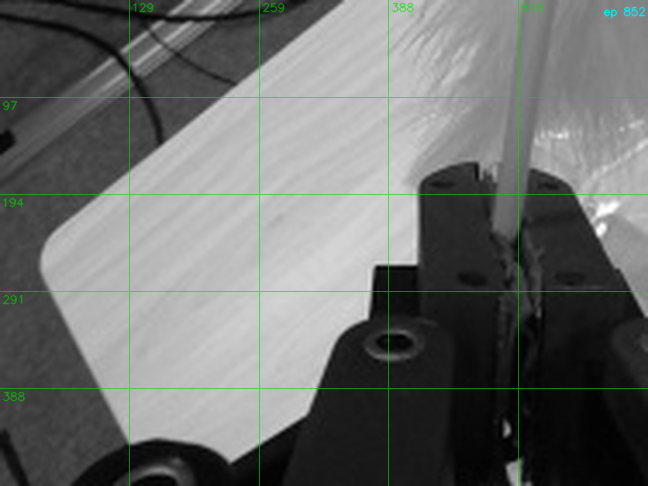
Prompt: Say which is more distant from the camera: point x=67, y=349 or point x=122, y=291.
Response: point x=67, y=349

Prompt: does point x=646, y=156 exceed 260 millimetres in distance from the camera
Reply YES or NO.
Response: YES

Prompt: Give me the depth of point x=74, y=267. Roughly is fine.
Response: 540 millimetres

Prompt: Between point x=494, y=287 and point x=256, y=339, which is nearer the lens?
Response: point x=494, y=287

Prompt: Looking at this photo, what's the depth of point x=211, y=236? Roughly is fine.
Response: 510 millimetres

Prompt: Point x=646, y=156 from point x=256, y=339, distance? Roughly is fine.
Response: 263 millimetres

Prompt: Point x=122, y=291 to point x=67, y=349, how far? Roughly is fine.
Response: 812 millimetres

